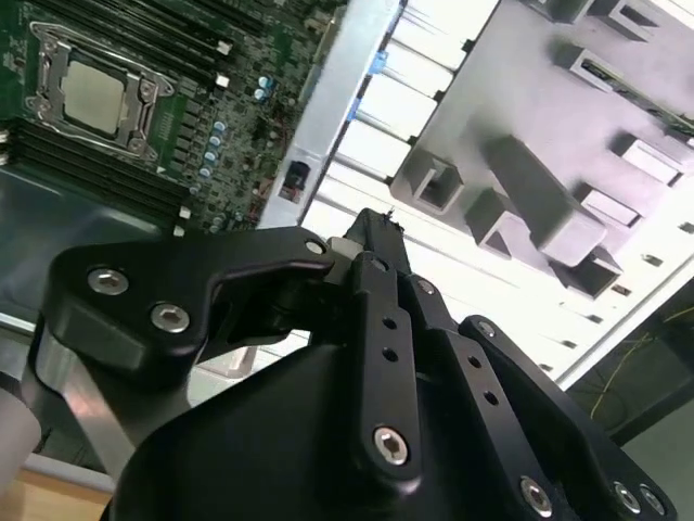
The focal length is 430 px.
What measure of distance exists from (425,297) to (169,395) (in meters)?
0.073

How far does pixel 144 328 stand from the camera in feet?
0.221

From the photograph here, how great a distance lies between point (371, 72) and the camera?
7.90 inches

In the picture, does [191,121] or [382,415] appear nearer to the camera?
[382,415]

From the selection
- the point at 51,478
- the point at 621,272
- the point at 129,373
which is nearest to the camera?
the point at 129,373

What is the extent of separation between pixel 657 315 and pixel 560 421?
1648 millimetres

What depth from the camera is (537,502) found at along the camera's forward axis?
64 mm

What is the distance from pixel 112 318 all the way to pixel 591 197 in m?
0.378

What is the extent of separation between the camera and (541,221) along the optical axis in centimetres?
24.5

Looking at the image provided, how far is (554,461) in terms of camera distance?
9.3cm

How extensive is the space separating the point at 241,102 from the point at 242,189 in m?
0.071

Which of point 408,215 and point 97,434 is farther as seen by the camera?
point 408,215

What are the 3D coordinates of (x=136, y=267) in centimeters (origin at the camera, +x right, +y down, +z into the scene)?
(-3.8, 0.2, 7.8)

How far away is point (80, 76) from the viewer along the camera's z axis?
0.310 m

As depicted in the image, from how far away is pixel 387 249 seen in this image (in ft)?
0.467

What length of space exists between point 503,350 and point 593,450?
0.100 ft

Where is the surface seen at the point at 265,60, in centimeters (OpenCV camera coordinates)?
(-5.8, -14.2, 30.7)

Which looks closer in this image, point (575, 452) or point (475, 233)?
point (575, 452)

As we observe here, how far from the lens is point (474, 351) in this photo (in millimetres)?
99

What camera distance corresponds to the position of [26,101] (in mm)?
327

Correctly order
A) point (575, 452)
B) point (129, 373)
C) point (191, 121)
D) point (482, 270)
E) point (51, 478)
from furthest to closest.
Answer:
point (51, 478), point (482, 270), point (191, 121), point (575, 452), point (129, 373)

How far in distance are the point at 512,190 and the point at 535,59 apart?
0.100 meters

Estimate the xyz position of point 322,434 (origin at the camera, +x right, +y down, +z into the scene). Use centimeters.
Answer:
(-0.4, 2.9, 6.9)
